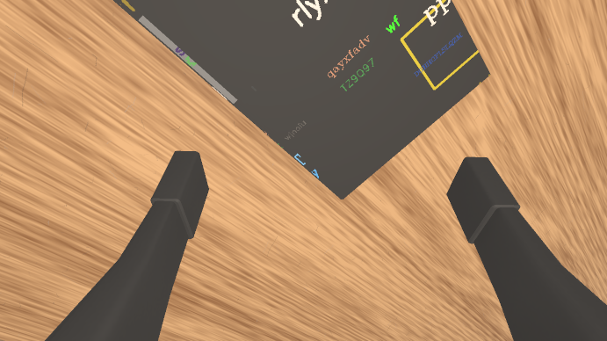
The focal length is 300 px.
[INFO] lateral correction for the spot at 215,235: left 3 inches
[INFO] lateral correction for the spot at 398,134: right 2 inches
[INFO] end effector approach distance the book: 3 inches
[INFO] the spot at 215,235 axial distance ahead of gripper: 2 inches
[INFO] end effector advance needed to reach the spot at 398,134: 3 inches
